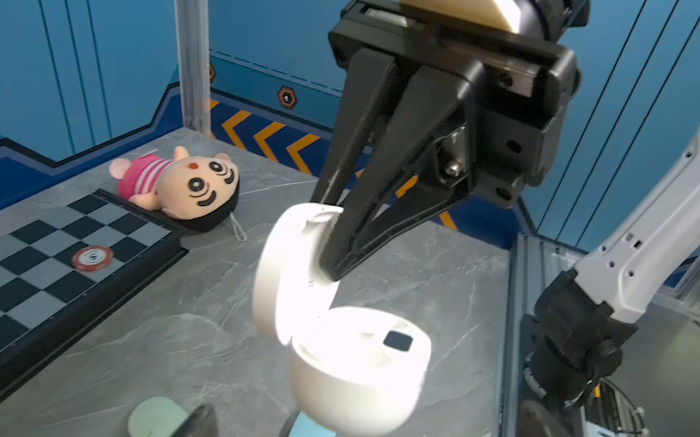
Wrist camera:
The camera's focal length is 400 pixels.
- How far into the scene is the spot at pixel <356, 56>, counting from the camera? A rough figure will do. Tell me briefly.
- I'd say 16 cm.
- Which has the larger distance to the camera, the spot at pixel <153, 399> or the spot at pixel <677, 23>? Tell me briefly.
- The farther one is the spot at pixel <677, 23>.
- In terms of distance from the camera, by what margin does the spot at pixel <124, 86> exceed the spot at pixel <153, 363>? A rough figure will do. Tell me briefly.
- By about 29 cm.
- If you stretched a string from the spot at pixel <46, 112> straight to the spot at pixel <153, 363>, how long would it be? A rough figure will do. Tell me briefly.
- ~43 cm
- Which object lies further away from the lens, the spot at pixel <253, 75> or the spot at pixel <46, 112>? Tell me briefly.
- The spot at pixel <253, 75> is further.
